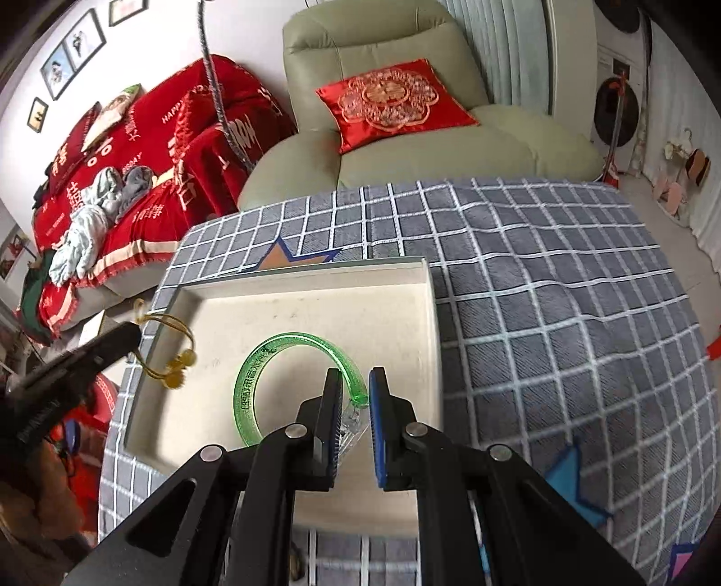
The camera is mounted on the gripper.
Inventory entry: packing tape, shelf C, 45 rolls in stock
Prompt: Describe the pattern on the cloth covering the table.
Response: White grid lines on grey

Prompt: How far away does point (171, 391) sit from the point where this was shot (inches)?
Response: 9.6

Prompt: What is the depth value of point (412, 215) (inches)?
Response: 12.2

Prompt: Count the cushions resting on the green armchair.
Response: There is one cushion on the green armchair.

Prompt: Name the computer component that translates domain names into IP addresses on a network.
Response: A DNS server

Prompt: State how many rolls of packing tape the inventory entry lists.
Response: The entry lists 45 rolls of packing tape.

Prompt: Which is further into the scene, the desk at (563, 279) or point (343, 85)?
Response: point (343, 85)

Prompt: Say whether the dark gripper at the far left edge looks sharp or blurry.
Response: Blurry

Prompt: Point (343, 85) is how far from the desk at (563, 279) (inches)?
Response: 35.0

